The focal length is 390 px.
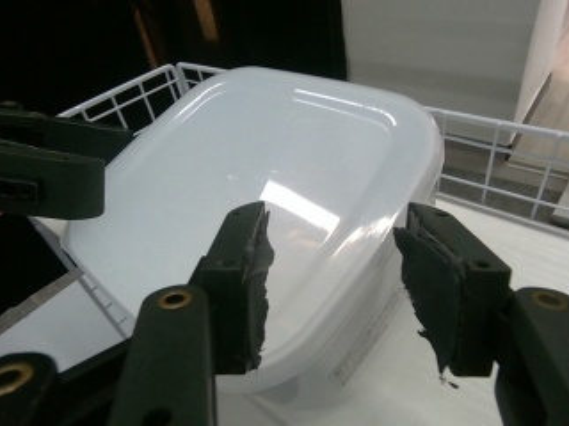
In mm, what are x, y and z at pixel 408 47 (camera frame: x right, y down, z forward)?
(507, -681, 1553)

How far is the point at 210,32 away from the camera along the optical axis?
1408mm

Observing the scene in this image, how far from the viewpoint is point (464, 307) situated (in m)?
0.072

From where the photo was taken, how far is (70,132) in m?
0.198

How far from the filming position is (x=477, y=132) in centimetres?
158.9

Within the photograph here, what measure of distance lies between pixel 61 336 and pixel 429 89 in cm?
159.1

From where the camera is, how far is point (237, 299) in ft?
0.243

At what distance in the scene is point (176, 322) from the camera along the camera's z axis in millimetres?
62

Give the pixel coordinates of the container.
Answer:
[283,160]

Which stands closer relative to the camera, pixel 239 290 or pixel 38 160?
pixel 239 290

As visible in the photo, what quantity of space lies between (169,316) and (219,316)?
13mm

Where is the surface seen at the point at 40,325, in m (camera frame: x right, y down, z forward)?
(-0.284, 0.131, 0.461)

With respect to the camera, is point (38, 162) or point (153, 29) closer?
point (38, 162)

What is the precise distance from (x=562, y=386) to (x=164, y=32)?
143.7cm

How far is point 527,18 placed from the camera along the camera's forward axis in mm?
1233

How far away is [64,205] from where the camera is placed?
0.141 m

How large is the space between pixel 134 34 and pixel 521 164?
147.7 centimetres

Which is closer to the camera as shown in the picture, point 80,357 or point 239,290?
point 239,290
